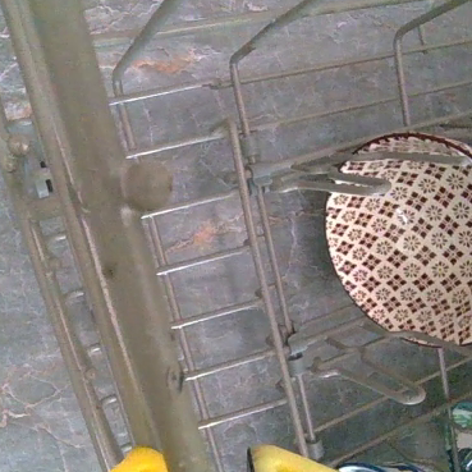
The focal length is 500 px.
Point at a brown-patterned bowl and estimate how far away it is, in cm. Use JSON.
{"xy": [431, 256], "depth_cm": 27.8}
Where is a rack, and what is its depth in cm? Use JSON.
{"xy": [266, 335], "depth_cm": 33.2}
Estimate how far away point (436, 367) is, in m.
0.388
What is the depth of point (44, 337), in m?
0.280
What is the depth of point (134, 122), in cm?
28.5
